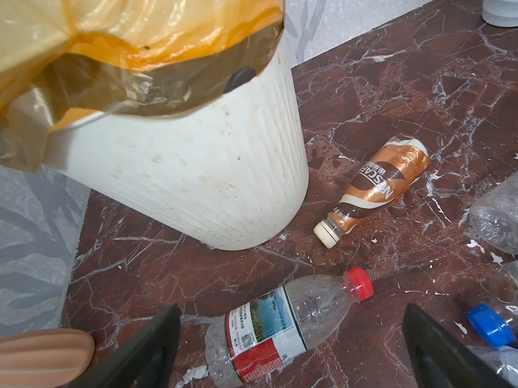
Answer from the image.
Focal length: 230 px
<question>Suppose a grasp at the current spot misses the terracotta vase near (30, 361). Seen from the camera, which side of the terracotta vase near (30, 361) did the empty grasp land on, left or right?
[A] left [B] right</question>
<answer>[B] right</answer>
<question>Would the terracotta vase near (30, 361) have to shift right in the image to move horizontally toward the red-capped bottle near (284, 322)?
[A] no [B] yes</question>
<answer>[B] yes</answer>
